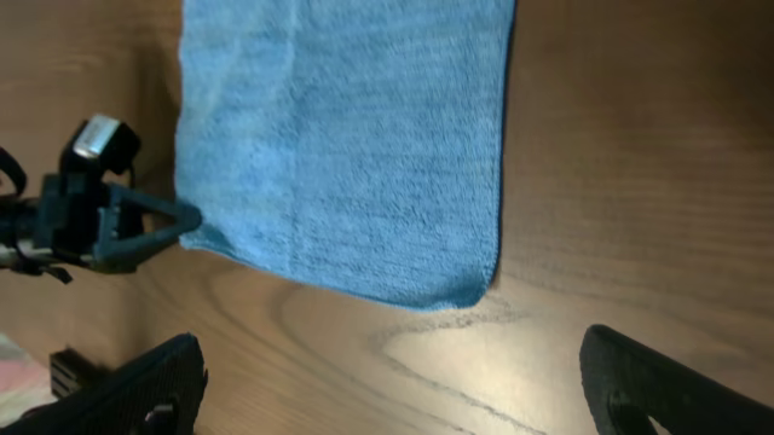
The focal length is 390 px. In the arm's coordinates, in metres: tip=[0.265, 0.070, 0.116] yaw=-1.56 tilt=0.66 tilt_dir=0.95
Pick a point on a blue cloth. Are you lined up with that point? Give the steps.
Blue cloth: pixel (340, 127)
Going straight down, the gripper lands at: (517, 271)
Offset right in the picture: about -0.114 m
Offset up in the picture: about 0.083 m
Picture right, in the arm's axes = (cos(yaw), sin(yaw)) = (cos(-1.56), sin(-1.56)) = (0.011, -1.000)
Picture up, in the arm's axes = (-sin(yaw), cos(yaw)) = (1.000, 0.011)
Move = offset right * picture right + offset up * picture up = -0.114 * (0.011, -1.000) + 0.083 * (1.000, 0.011) = (0.082, 0.115) m
Goal = tip + move = (0.265, 0.070) + (0.082, 0.115) = (0.347, 0.185) m
Length of the move = sqrt(0.082^2 + 0.115^2) = 0.141 m
Lined up (within 0.02 m)? 0.141 >= 0.02, so no
